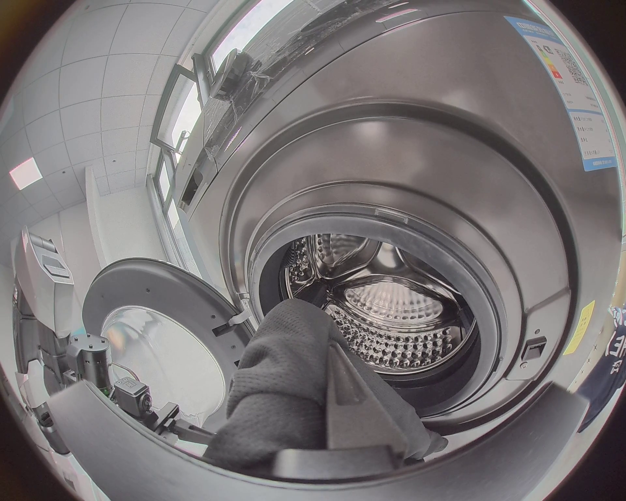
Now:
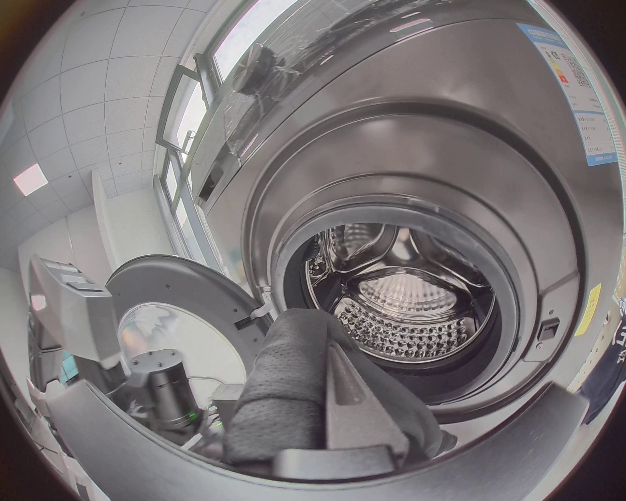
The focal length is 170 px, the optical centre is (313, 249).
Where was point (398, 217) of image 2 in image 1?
[365, 228]
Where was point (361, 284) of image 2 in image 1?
[347, 291]
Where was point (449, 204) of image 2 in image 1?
[425, 214]
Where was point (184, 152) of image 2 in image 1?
[178, 152]
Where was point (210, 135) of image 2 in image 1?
[193, 139]
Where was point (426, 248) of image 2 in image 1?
[412, 256]
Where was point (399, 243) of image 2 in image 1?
[383, 251]
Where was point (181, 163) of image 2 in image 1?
[174, 164]
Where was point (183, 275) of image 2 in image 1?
[162, 279]
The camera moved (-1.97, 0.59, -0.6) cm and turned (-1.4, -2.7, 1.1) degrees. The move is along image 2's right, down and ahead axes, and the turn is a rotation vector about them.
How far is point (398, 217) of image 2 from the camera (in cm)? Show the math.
Same point in image 1: (365, 228)
Lens distortion: too large to triangulate
Depth ≈ 11.8 cm
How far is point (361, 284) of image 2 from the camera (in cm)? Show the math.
Same point in image 1: (347, 291)
Lens distortion: small
Without the rotation = (347, 291) rotated by (1.4, 2.7, -1.1) degrees = (356, 286)
Shift in x = 356 - 361 = -5 px, too small to triangulate
Depth ≈ 53.1 cm
